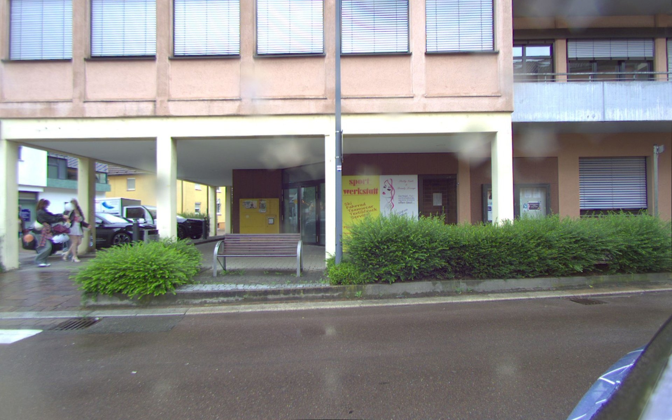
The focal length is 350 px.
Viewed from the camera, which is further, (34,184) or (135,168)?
(34,184)

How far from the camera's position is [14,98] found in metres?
8.28

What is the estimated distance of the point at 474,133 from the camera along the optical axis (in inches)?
328

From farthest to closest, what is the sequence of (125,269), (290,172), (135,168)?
(290,172) > (135,168) > (125,269)

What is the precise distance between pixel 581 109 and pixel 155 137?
35.5 ft

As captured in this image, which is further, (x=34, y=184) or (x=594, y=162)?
(x=34, y=184)

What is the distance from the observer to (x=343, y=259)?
7.28 meters

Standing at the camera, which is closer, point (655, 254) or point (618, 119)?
point (655, 254)

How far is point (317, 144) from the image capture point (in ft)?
31.3

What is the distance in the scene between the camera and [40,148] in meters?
9.36

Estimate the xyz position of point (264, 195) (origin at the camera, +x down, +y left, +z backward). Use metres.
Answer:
(-0.39, 2.73, -14.08)

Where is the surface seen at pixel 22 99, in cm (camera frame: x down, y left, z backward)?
(-243, 735, -827)

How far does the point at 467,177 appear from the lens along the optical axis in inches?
420

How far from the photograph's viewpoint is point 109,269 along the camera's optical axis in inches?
224

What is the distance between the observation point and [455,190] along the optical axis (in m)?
10.9

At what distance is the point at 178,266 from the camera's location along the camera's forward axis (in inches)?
248

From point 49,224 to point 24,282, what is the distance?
2.49 meters

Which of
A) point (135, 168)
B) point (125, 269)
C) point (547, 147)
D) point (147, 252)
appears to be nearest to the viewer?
point (125, 269)

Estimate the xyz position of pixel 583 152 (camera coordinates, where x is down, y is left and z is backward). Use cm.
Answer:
(-157, -766, -1058)

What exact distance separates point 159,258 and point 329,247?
3.59 m

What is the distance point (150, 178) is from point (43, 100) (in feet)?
109

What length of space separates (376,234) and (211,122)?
187 inches

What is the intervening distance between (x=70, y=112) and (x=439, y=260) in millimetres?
8886
